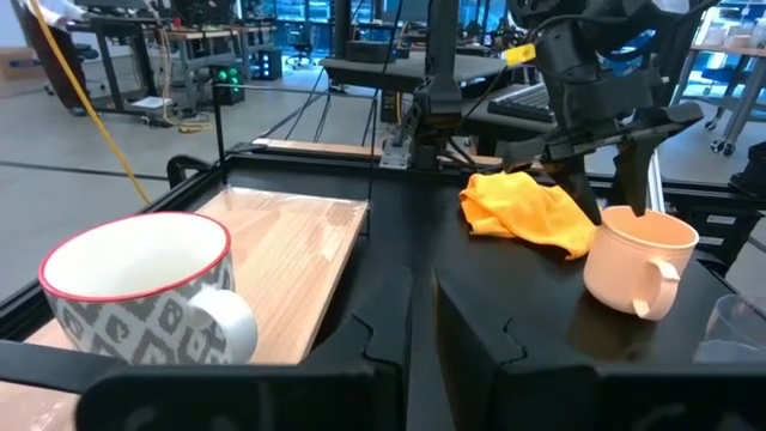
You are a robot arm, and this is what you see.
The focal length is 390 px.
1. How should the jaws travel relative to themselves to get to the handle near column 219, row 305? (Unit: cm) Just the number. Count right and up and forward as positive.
[-8.7, -4.3, +5.7]
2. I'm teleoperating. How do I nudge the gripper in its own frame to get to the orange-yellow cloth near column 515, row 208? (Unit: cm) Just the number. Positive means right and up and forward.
[+16.3, -11.0, +40.2]
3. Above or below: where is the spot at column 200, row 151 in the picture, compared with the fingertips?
above
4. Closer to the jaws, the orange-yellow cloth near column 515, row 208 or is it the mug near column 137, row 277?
mug
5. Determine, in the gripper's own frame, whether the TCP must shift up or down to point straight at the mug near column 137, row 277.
down
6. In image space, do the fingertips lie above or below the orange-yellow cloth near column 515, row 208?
below
